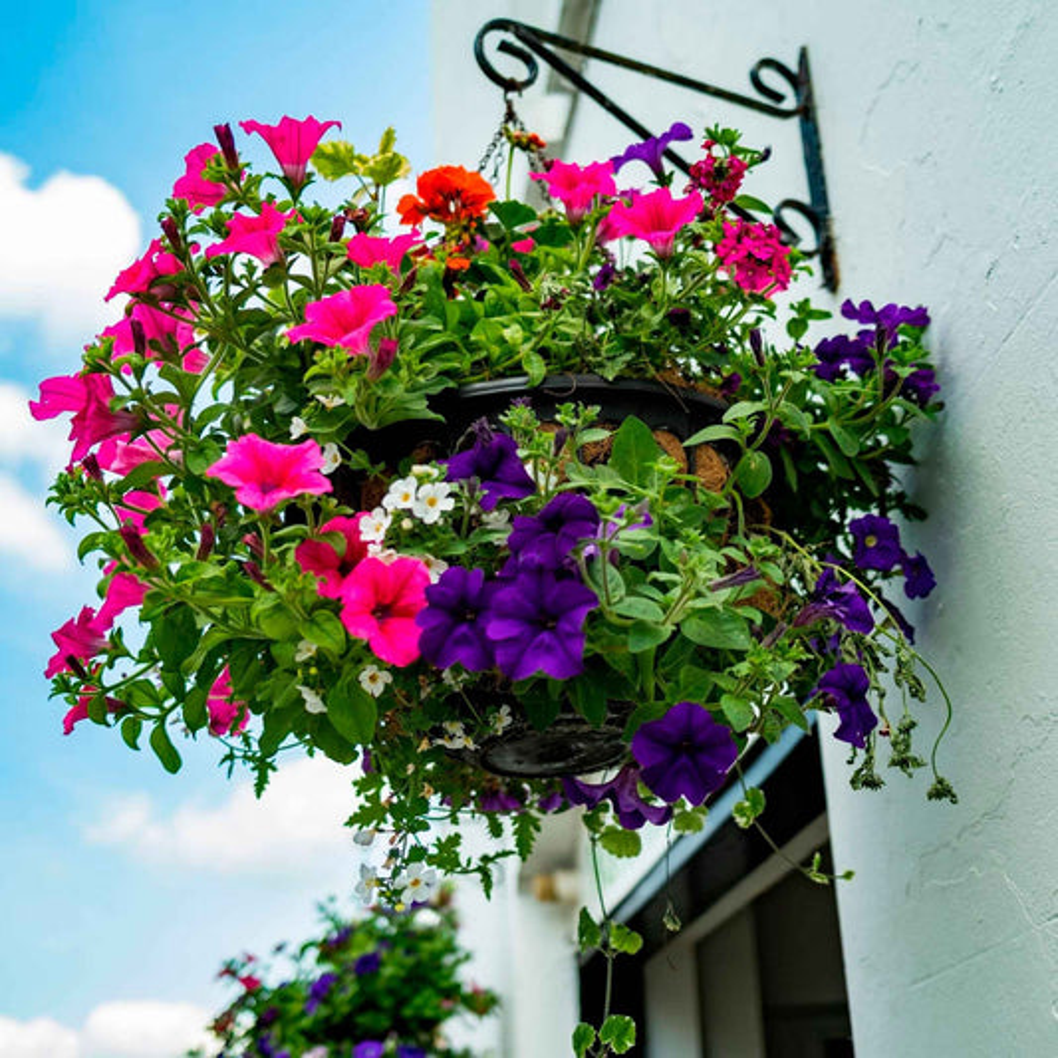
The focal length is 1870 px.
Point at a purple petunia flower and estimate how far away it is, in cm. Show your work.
Position in the image: (538, 624)
Opposite edges: (521, 677), (556, 576)
Span in the image = √((556 − 521)² + (677 − 576)²) = 107 px
Real span ≈ 6.3 cm
Distance = focal length × real span / span in the image = 1870 × 6.3 / 107 = 110.1 cm
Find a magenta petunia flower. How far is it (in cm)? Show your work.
Position in the image: (270, 471)
Opposite edges: (209, 469), (328, 479)
Span in the image = √((328 − 209)² + (479 − 469)²) = 119 px
Real span ≈ 7.2 cm
Distance = focal length × real span / span in the image = 1870 × 7.2 / 119 = 113.1 cm
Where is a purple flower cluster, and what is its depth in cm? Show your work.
Position in the image: (517, 602)
Opposite edges: (439, 667), (598, 523)
Span in the image = √((598 − 439)² + (667 − 523)²) = 215 px
Real span ≈ 12.7 cm
Distance = focal length × real span / span in the image = 1870 × 12.7 / 215 = 110.5 cm
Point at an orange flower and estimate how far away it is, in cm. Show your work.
Position in the image: (447, 197)
Opposite edges: (397, 207), (491, 187)
Span in the image = √((491 − 397)² + (207 − 187)²) = 96 px
Real span ≈ 7.3 cm
Distance = focal length × real span / span in the image = 1870 × 7.3 / 96 = 142.2 cm
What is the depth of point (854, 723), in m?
1.211
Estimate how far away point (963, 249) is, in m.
1.392
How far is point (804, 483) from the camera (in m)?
1.401
